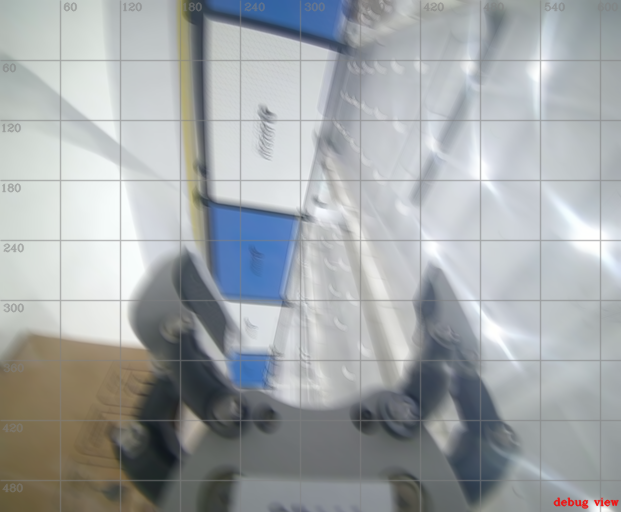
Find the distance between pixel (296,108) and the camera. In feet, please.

6.3

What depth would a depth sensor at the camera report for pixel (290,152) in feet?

6.9

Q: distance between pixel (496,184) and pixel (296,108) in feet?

20.8

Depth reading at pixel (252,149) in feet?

6.8

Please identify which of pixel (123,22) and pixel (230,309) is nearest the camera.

pixel (123,22)

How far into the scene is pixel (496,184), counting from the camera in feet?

19.4

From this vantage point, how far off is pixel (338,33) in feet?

5.3

